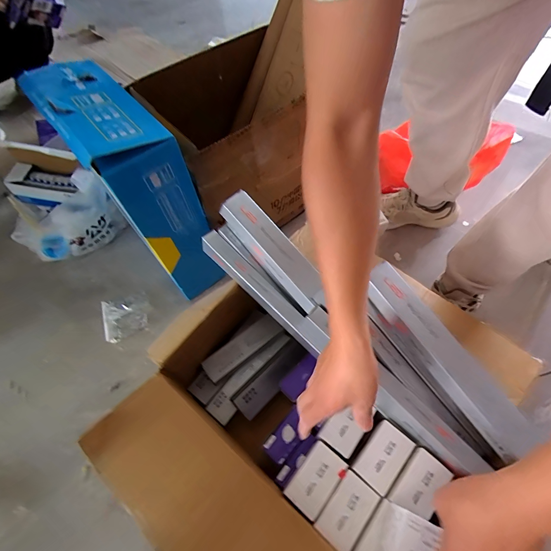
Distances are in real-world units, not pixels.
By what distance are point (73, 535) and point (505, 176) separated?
61.99 inches

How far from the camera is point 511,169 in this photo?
111.7 centimetres

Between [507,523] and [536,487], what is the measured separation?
4.5 centimetres

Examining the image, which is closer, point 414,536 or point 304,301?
point 414,536

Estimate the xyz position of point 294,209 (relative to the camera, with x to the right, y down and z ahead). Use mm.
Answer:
(55, -190, 897)

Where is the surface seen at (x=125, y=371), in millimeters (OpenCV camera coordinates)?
(-353, 226, 730)

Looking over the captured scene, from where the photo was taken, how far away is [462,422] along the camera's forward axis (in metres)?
0.48

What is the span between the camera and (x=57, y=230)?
0.80 metres

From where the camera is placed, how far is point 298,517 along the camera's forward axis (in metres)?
0.43

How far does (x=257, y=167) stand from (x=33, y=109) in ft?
3.25

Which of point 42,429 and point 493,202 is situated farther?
point 493,202

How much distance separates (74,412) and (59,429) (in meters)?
0.04

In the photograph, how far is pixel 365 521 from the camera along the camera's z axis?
429 millimetres

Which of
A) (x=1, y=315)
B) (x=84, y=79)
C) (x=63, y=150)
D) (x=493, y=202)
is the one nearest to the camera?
(x=84, y=79)

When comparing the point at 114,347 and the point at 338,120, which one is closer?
the point at 338,120

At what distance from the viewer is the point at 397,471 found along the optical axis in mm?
458

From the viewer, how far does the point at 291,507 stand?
44.0 cm

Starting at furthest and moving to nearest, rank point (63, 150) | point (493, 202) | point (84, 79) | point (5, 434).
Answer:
point (493, 202), point (63, 150), point (5, 434), point (84, 79)

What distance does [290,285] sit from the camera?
1.751 feet

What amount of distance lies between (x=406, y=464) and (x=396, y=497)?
0.05 m

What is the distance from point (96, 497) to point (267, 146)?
783 millimetres

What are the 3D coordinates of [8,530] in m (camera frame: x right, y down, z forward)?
(-0.497, 0.474, 0.578)

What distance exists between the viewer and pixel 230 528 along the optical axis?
41.4 centimetres
